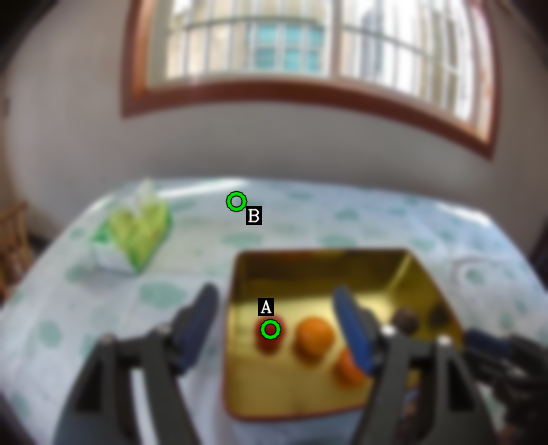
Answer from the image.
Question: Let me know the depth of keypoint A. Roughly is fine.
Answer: 0.18 m

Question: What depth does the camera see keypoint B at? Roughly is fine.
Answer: 0.45 m

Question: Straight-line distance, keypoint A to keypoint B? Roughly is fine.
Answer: 0.32 m

